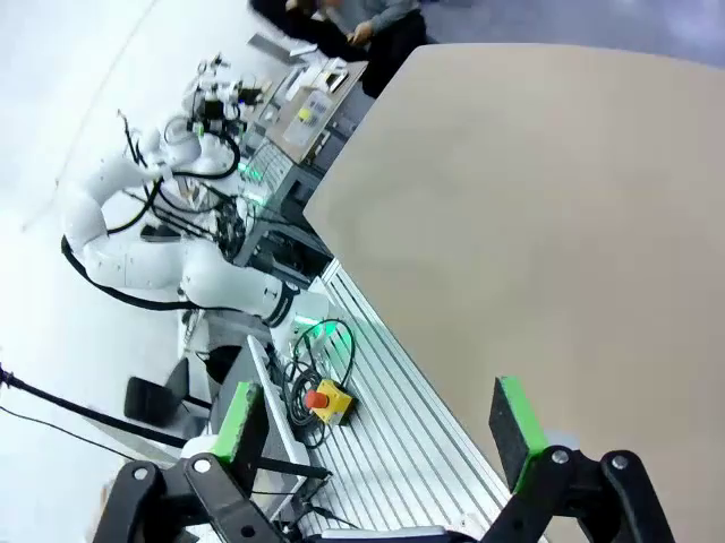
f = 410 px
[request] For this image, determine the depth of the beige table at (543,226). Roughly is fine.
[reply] 51cm
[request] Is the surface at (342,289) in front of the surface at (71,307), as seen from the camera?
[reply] yes
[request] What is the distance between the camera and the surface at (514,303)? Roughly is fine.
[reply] 50cm
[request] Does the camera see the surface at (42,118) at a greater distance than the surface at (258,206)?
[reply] yes
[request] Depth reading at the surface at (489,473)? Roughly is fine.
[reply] 56cm
